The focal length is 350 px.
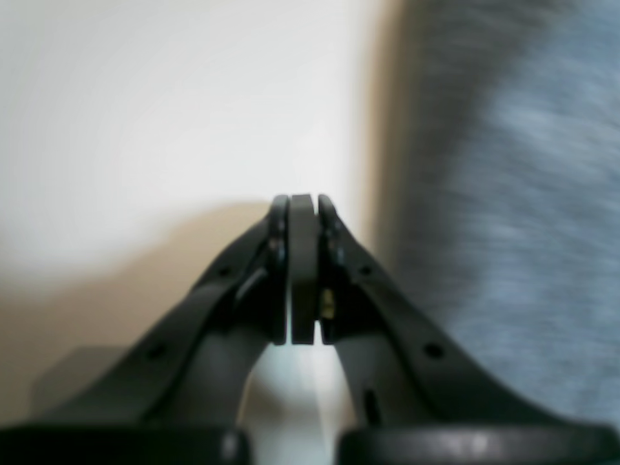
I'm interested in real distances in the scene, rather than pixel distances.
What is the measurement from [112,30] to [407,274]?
0.14 meters

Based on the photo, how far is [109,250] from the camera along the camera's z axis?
0.398 feet

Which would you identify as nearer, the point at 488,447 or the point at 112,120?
the point at 488,447

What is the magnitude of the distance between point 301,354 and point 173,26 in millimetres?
132

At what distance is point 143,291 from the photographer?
0.394 feet

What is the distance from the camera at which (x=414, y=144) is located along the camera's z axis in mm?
135

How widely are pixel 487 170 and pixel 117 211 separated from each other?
140mm

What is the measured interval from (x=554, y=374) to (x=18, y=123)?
8.76 inches

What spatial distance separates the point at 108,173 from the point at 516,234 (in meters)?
0.15

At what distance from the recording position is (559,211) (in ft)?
0.47

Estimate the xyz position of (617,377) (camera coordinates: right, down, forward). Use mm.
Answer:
(119, 56, 137)

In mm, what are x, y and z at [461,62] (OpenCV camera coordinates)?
(60, -67, 141)

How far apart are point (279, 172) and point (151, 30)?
0.07m

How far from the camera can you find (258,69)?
0.13 metres

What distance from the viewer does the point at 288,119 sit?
131 mm

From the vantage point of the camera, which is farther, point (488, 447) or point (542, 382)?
point (542, 382)

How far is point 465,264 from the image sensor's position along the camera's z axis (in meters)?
0.13

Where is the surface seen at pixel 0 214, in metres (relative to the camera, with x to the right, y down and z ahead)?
(-0.111, -0.007, 0.121)

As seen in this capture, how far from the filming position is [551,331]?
0.448 ft

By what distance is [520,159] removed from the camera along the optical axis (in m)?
0.14
